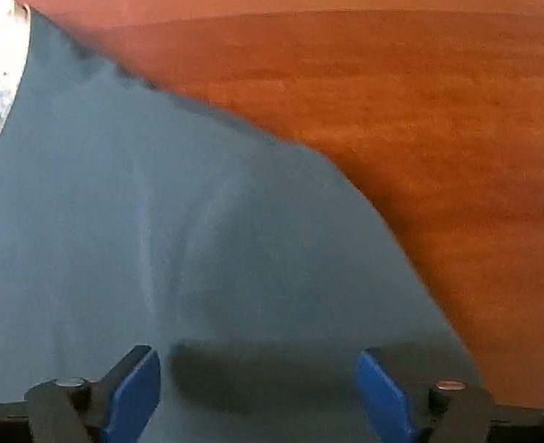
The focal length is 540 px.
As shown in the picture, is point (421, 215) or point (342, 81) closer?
point (421, 215)

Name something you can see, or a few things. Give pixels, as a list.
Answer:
- jacket (129, 208)

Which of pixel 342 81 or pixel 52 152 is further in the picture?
pixel 342 81

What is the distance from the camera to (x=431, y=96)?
0.972 feet

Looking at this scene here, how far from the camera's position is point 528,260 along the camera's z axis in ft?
0.796

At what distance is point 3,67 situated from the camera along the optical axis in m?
0.307

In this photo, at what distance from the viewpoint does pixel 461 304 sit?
234mm

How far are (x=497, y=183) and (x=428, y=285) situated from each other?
7.1 centimetres

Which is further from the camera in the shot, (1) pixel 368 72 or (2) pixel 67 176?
(1) pixel 368 72

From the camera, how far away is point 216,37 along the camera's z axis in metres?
0.329

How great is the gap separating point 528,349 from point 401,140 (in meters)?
0.124

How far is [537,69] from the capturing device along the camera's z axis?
30.7 centimetres

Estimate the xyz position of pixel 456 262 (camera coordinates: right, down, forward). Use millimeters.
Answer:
(86, 19, 245)

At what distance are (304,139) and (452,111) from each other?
8.6cm

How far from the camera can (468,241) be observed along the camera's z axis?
0.250 meters

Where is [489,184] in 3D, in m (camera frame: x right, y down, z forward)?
(0.111, -0.019, 0.265)

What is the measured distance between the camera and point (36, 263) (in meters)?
0.237

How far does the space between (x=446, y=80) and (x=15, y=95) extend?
249 mm
